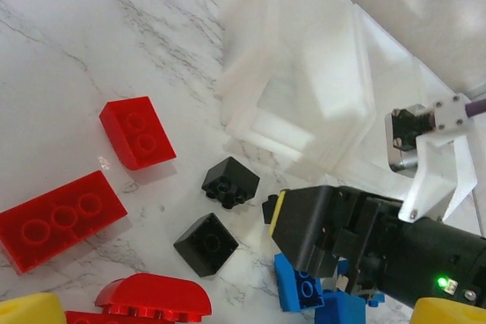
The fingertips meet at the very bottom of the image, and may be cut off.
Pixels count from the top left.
Input: How far are the fingers' ends from the scattered red legos?
Output: About 13.3 centimeters.
